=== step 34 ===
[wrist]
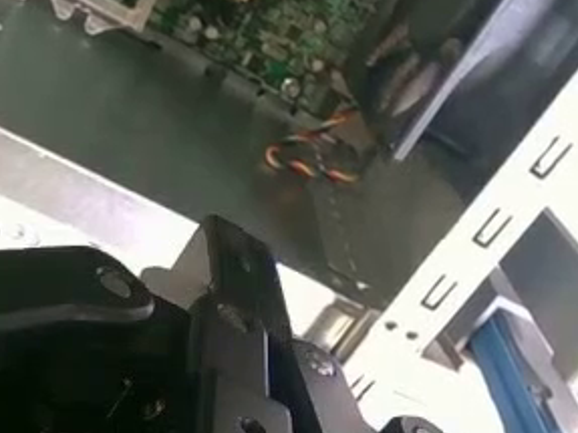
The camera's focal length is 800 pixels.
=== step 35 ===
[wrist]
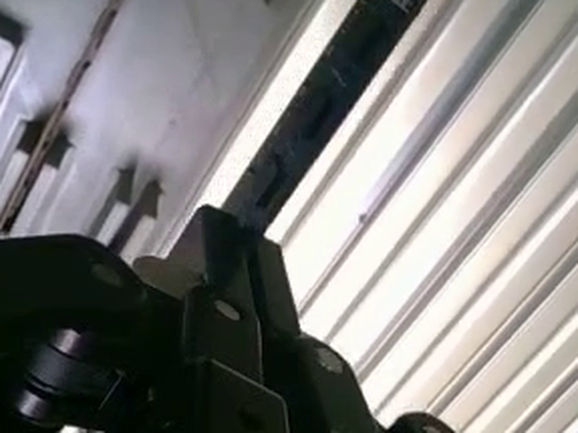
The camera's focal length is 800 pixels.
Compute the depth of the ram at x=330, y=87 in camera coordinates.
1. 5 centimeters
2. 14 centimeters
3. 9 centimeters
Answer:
2
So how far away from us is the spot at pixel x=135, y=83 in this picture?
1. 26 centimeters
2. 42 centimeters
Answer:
1
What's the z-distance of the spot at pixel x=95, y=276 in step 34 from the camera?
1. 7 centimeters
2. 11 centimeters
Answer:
2
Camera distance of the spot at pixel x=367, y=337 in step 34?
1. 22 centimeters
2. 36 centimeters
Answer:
1
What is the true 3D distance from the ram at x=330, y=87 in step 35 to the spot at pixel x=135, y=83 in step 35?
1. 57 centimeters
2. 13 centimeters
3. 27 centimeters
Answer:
2
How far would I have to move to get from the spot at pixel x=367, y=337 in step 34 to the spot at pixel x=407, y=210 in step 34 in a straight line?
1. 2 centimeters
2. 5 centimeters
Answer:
2
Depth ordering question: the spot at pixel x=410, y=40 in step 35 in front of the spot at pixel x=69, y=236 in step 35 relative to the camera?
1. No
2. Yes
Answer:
1
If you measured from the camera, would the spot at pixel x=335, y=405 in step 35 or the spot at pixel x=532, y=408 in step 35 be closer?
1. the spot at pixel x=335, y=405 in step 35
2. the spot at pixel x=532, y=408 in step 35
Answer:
1
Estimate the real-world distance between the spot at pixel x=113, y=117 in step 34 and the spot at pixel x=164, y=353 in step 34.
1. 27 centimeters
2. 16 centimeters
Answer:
2
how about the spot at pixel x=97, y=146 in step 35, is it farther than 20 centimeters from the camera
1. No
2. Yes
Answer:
2
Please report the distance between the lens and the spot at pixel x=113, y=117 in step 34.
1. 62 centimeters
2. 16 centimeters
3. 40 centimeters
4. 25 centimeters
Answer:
4
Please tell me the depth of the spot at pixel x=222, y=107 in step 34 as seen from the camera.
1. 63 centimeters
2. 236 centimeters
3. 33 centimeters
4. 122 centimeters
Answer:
3
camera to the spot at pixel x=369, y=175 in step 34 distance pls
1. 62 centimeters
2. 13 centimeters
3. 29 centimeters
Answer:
3
